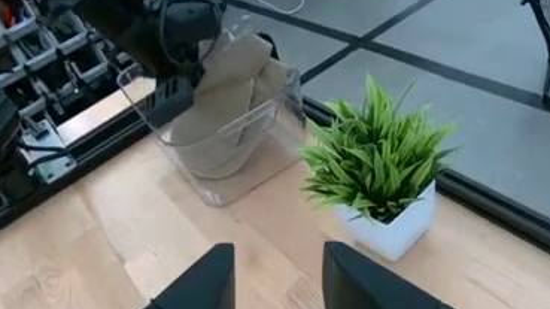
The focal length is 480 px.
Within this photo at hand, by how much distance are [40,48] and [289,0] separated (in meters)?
1.612

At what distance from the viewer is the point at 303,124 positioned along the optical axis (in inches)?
24.08

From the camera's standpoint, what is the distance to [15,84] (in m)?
2.071

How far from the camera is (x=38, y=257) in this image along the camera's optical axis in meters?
0.586

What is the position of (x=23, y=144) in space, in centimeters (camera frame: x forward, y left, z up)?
(69.8, 38.3, 1.6)

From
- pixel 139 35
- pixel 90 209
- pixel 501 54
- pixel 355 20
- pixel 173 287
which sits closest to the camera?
pixel 173 287

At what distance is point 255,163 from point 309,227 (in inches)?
5.15

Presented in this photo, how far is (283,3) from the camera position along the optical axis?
3130mm

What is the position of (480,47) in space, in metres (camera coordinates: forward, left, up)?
(2.248, -0.900, 0.471)

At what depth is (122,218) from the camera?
605mm

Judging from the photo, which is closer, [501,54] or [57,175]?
[57,175]

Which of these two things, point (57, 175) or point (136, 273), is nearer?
point (136, 273)

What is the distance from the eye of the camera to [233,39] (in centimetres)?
57.5

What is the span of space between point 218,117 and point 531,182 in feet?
4.434

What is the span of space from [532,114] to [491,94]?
0.191 m

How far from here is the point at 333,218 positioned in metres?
0.524

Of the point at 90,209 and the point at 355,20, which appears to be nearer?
the point at 90,209

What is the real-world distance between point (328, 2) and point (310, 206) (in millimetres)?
2675

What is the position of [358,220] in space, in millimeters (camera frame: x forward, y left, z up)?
(437, -73, -59)

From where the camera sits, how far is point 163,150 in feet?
2.287

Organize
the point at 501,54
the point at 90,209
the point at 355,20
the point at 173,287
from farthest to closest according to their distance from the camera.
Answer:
the point at 355,20
the point at 501,54
the point at 90,209
the point at 173,287

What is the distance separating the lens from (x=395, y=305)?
0.073 meters

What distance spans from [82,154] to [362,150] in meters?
0.492
